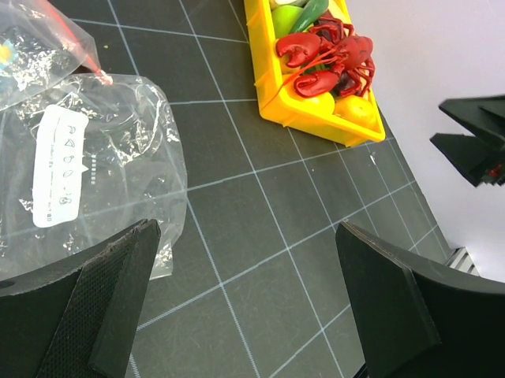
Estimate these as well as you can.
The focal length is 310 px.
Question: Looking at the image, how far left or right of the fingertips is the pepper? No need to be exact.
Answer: 10 cm to the right.

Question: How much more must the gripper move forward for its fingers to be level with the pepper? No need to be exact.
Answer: ~42 cm.

